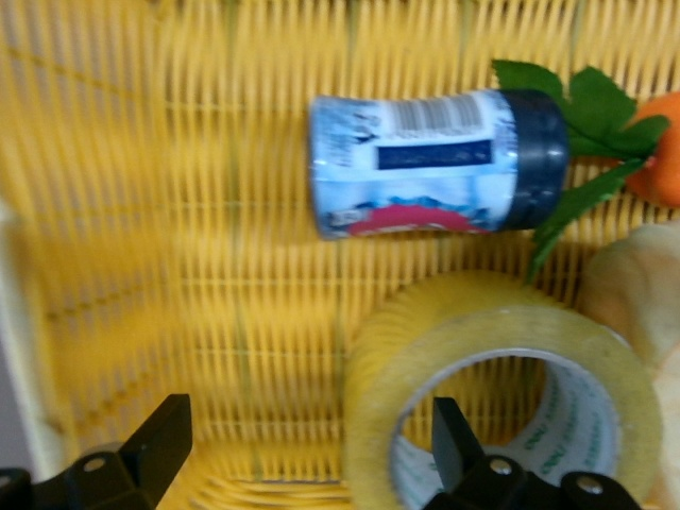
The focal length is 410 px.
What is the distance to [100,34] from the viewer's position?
13.5 centimetres

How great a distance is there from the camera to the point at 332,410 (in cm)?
19.4

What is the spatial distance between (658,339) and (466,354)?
0.061 metres

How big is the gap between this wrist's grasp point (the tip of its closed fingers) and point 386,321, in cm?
4.4

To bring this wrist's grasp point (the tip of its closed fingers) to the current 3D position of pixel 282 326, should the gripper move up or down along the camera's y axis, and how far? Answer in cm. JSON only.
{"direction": "up", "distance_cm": 2.8}

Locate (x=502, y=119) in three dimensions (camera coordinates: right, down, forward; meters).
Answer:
(0.048, -0.041, 0.123)

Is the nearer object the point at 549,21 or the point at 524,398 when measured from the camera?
the point at 549,21

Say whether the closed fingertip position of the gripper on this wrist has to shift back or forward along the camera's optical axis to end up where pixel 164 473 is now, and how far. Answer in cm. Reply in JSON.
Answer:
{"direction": "back", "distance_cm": 3.6}

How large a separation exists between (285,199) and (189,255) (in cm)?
4.8

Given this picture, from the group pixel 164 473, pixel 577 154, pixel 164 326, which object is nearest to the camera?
pixel 164 473

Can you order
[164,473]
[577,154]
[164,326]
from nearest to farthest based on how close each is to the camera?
[164,473] → [577,154] → [164,326]

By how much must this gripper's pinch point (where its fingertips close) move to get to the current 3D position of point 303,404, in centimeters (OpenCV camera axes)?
(-0.8, 1.0, 3.0)

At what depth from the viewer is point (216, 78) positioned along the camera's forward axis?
157 millimetres

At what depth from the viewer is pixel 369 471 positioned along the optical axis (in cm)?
14.6

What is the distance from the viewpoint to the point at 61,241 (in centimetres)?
13.2

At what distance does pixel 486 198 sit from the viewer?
0.126 meters

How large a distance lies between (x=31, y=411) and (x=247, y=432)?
9.4 centimetres

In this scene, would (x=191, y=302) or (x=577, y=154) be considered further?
(x=191, y=302)

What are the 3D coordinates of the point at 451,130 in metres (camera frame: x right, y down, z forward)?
(0.033, -0.038, 0.123)

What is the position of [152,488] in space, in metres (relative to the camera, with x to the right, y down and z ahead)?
(-0.056, 0.068, 0.119)

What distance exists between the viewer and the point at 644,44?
155mm

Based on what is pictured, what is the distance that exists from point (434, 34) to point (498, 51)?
2.6cm

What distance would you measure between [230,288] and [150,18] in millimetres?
107

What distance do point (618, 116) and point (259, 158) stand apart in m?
0.130

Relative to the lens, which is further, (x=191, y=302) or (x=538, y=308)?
(x=191, y=302)

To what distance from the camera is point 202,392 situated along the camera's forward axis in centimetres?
19.1

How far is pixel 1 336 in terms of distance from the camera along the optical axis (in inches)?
4.78
